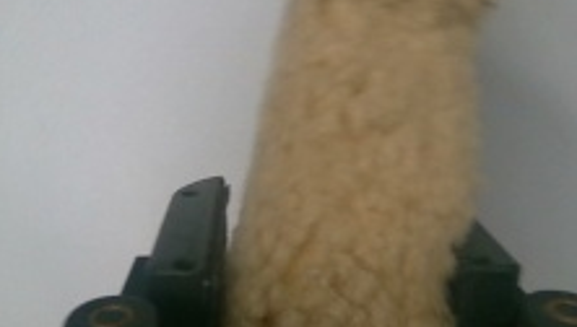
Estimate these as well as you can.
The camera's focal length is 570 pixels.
> Which is further into the scene, the spot at column 27, row 141 or the spot at column 414, row 175?
The spot at column 27, row 141 is the farther one.
> How far from the camera would you say the spot at column 224, row 37 is? No need to be exact.
Maybe 0.22 m.
> What is the distance between the camera and the spot at column 372, row 190? No need to be exact.
Estimated at 0.08 m.
> What distance is the spot at column 68, row 133 from the camera at? No need to be exact.
0.23 m.
> At what distance from the camera does the spot at column 489, row 180 appear? No need to be exact.
It's roughly 0.19 m from the lens.
> So how far away from us is the spot at column 126, row 58 in this picture? No need to be exact.
Estimated at 0.23 m.
